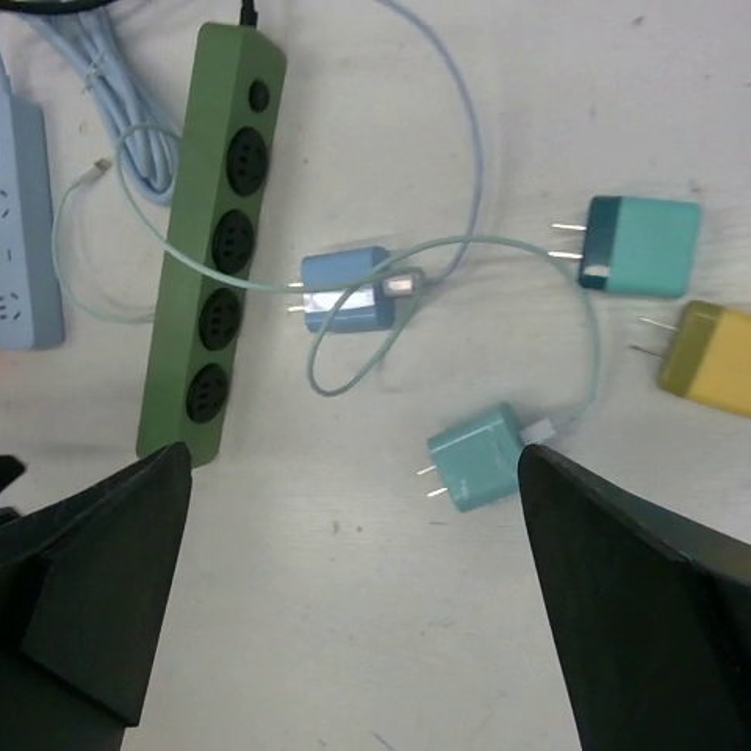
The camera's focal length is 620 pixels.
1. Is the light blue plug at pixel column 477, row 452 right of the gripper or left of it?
right
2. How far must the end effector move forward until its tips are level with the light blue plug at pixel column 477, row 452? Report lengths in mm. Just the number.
83
